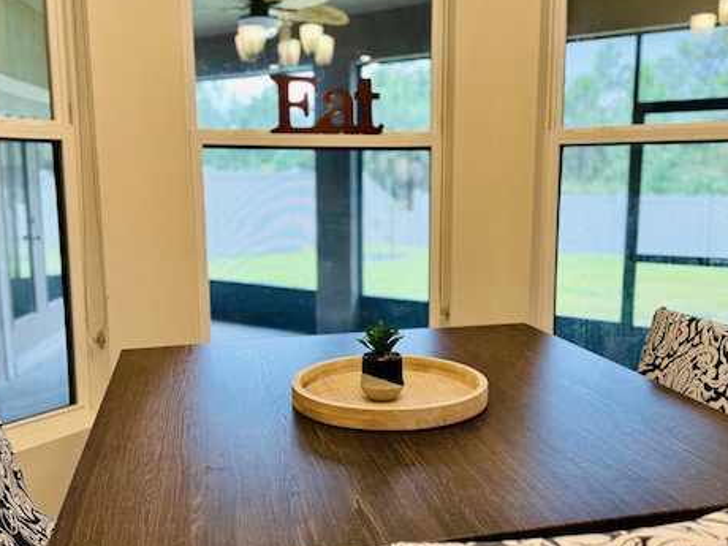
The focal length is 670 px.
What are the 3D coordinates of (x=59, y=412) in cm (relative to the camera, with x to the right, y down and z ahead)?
(-102, 47, 225)

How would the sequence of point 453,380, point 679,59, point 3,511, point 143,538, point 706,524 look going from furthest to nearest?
point 679,59 > point 453,380 > point 3,511 > point 143,538 > point 706,524

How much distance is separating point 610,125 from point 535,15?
0.52 meters

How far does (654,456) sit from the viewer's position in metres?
1.16

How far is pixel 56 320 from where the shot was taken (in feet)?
7.47

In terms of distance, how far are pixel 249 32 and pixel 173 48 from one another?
0.31 metres

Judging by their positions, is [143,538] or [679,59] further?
[679,59]

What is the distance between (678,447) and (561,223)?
157 centimetres

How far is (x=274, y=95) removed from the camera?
100 inches

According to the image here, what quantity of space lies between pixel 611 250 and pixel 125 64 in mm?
1883

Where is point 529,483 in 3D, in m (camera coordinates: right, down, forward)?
(0.26, 0.33, 1.06)

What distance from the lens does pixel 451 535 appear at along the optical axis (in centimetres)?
90

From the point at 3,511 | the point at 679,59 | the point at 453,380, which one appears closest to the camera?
the point at 3,511

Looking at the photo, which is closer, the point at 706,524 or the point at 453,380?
the point at 706,524

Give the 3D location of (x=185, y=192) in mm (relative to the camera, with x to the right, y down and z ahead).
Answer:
(-637, -288, 2411)

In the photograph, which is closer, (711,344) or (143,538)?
(143,538)

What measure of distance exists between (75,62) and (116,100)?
0.17 m

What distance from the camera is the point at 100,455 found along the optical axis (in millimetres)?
1185

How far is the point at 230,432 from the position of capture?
50.3 inches

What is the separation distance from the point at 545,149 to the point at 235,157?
1196mm

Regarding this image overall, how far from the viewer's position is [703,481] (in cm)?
106

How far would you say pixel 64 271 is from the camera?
89.8 inches

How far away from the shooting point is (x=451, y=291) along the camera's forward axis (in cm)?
277
